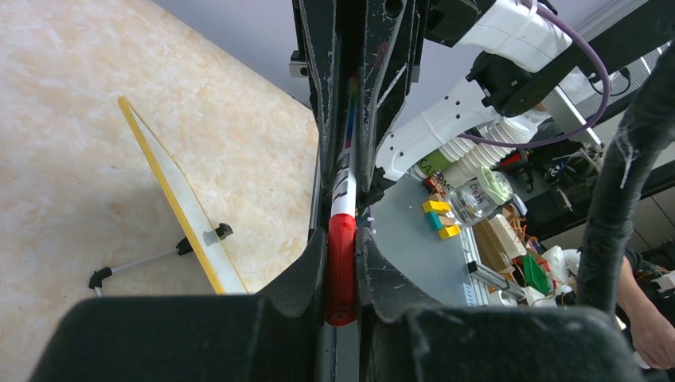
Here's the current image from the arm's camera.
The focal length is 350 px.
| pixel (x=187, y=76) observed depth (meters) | 0.600 |
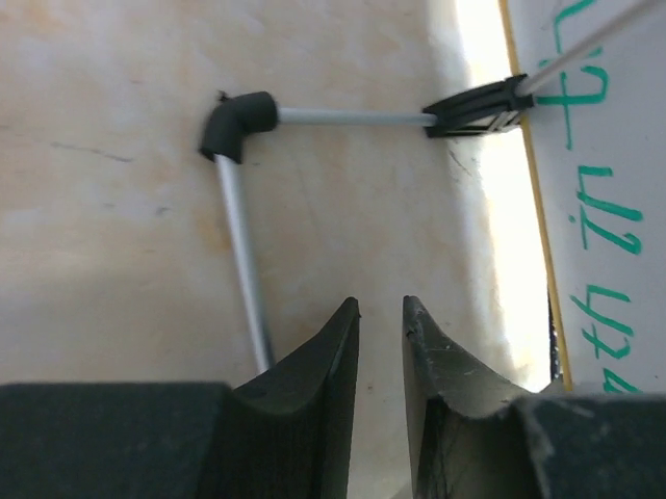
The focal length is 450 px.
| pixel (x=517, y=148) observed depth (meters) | 0.241 |
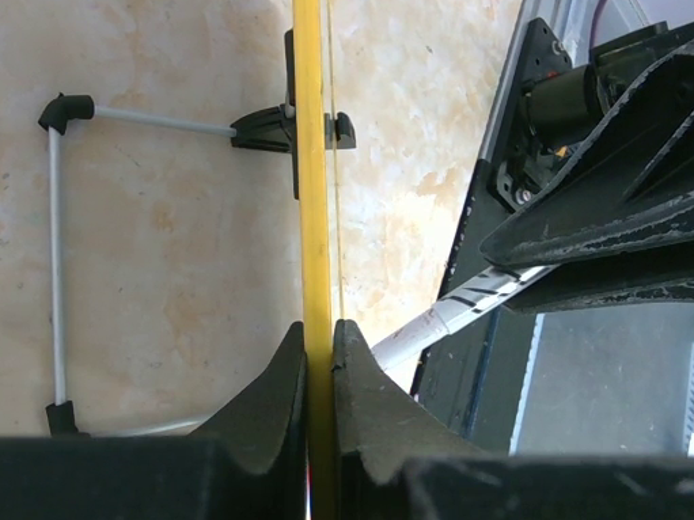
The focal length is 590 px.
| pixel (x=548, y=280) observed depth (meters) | 0.162 |
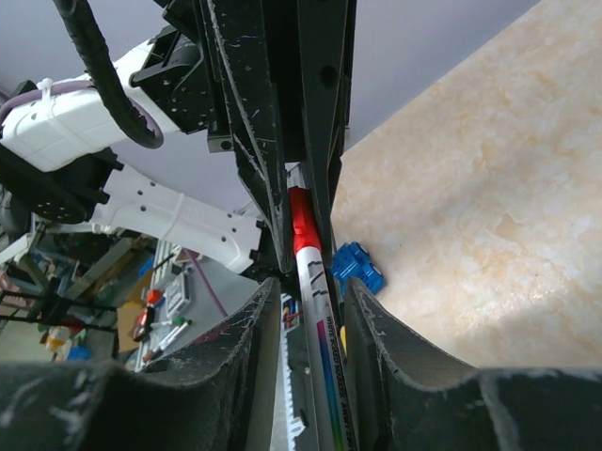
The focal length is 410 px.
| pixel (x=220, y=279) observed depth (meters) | 0.868 |
